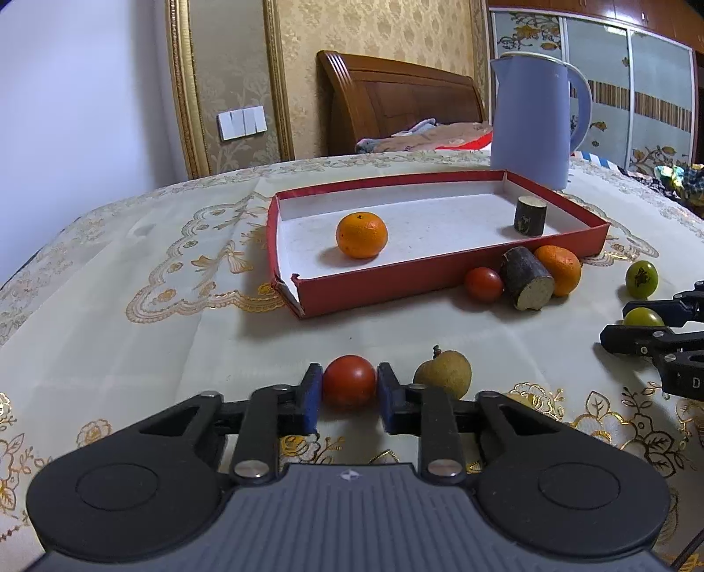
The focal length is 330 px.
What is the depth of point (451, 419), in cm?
8.1
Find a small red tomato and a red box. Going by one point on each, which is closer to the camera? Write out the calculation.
Small red tomato: at (350, 376), depth ≈ 14.2 cm
Red box: at (448, 223), depth ≈ 33.2 cm
Compare the depths: 14.2 < 33.2
Closer: small red tomato
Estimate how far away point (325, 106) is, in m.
1.204
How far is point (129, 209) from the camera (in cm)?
52.5
